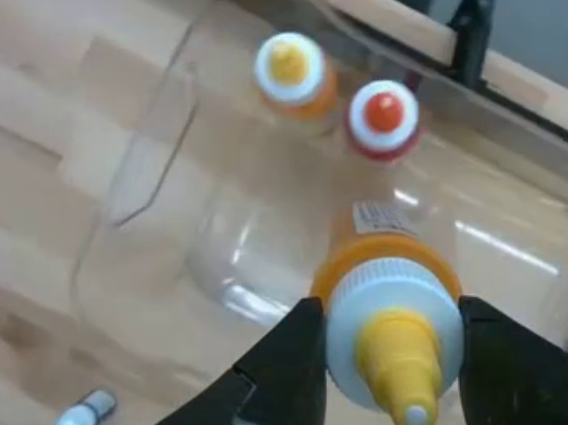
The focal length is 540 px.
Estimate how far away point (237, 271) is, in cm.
31.9
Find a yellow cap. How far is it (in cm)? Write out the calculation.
Position in the image: (398, 348)
Opposite edges: (362, 375), (438, 368)
Size in pixels = sqrt((438 - 362)^2 + (375 - 368)^2) = 76 px
Physical size ≈ 1.3 cm
Depth = focal length * physical size / size in pixels = 540 * 1.3 / 76 = 9.2 cm
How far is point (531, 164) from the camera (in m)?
0.309
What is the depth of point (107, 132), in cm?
31.6
